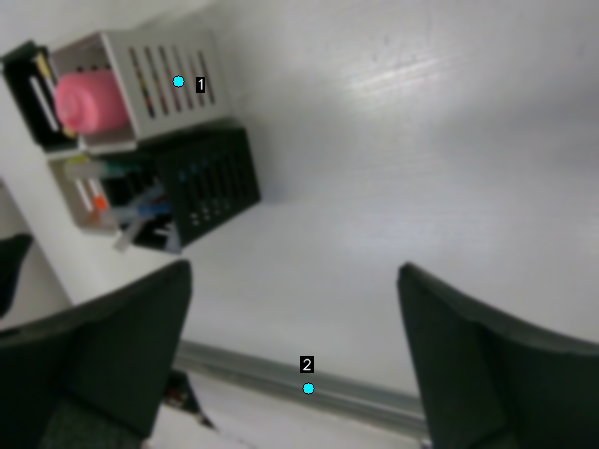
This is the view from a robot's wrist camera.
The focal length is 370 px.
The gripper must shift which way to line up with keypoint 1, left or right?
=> Left
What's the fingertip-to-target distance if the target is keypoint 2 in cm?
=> 38 cm
